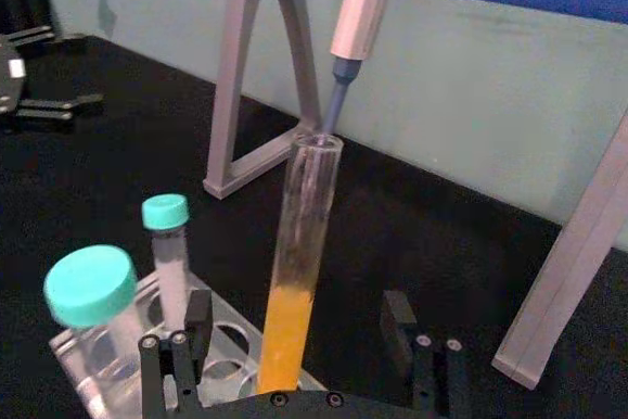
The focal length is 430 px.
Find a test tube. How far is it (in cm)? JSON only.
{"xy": [310, 170], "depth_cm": 14.7}
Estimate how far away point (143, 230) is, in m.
0.375
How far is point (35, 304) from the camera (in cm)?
30.8
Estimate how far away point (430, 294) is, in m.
0.319
